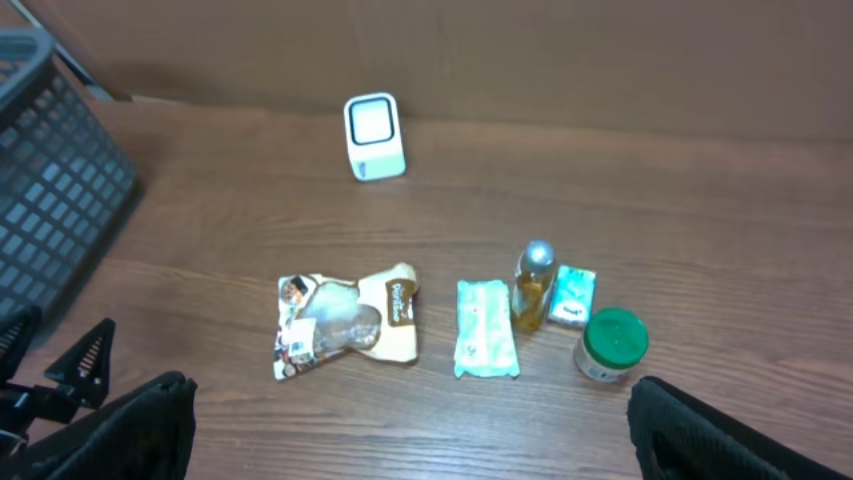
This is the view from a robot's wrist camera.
Is the grey slatted basket at 67,168 most distant from the right or left edge of the photo?
Options: left | right
=> right
Suppose a robot must pull the grey slatted basket at 67,168, not push it, so it lines up with the image centre. Which side of the grey slatted basket at 67,168 should the gripper hold, left or right?
Options: left | right
=> right
